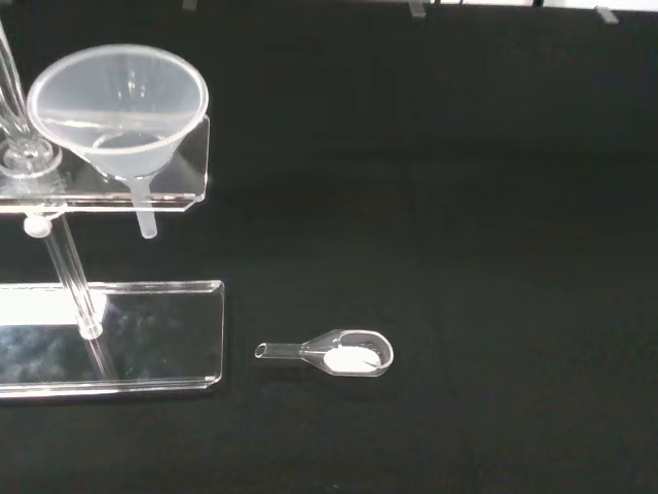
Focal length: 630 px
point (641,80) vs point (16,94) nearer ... Point (16,94).
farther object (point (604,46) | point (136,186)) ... Point (604,46).
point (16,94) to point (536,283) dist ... 434 mm.
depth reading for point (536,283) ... 566 mm.
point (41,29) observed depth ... 774 mm.
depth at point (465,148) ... 687 mm.
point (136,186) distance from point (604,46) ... 739 mm.
